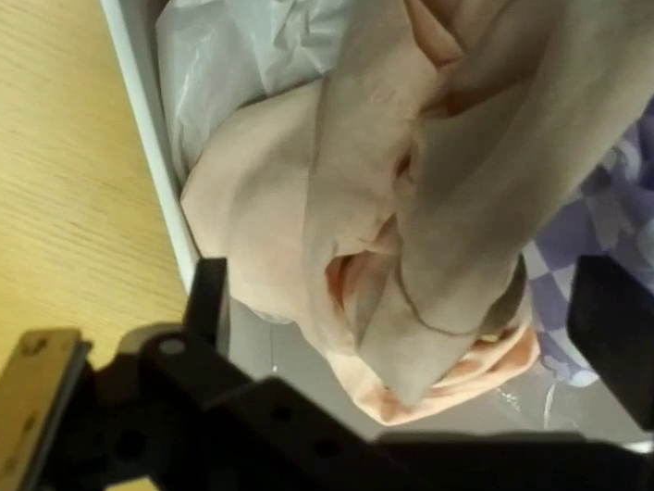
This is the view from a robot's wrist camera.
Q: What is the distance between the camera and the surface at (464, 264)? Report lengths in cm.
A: ~18.7 cm
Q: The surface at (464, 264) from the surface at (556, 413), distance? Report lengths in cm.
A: ~21.2 cm
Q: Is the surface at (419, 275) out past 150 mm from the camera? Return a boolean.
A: true
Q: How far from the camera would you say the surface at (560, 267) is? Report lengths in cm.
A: ~20.3 cm
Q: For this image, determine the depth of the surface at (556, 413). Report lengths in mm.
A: ~364 mm
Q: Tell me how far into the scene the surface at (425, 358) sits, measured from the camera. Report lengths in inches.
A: ~8.5 in
